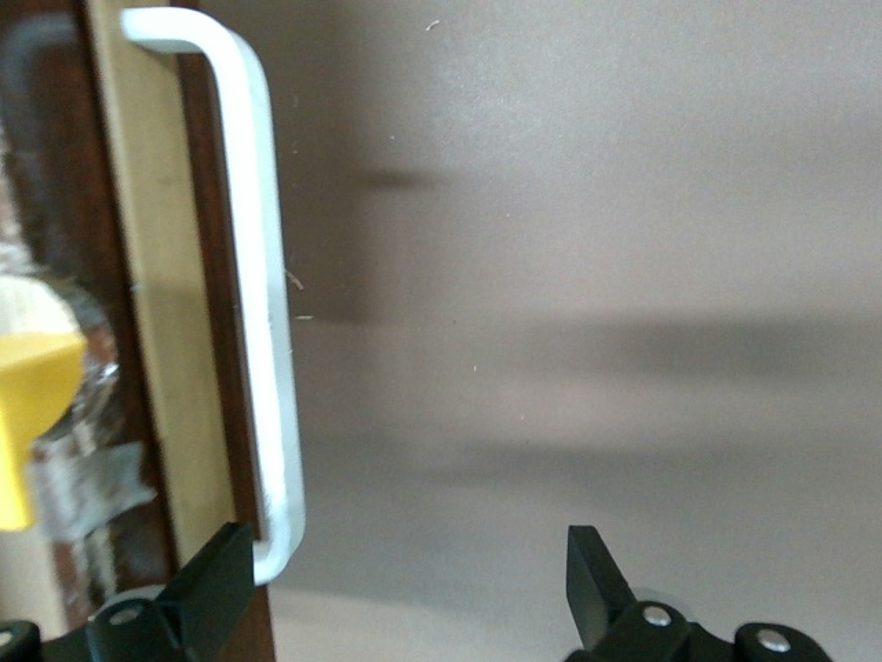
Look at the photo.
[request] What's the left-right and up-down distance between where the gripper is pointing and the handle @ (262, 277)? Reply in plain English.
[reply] It needs 4.0 cm to the left and 8.0 cm up.
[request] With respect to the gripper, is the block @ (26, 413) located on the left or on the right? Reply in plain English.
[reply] For the block @ (26, 413), it's left.
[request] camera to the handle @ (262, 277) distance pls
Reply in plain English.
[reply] The camera is 14.6 cm from the handle @ (262, 277).
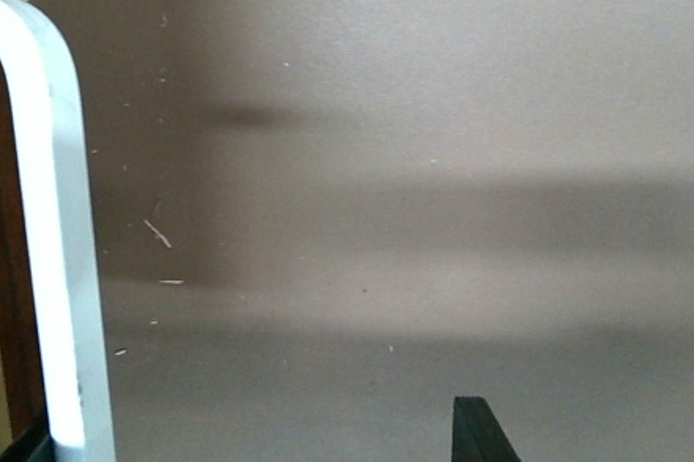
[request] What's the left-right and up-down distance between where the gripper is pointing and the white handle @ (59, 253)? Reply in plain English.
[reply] It needs 3.7 cm to the left and 5.3 cm up.
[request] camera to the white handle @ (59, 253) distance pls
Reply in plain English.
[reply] The camera is 11.2 cm from the white handle @ (59, 253).
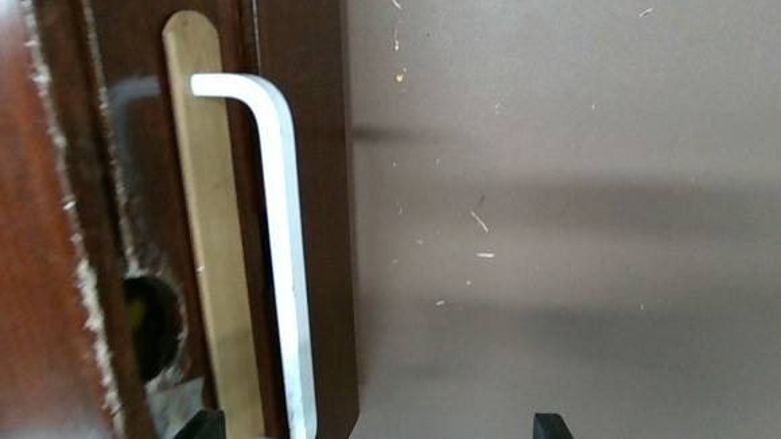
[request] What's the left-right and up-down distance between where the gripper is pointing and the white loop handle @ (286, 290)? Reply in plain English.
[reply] It needs 3.7 cm to the left and 3.7 cm up.
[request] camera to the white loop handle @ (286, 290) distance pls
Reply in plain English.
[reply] The camera is 19.4 cm from the white loop handle @ (286, 290).
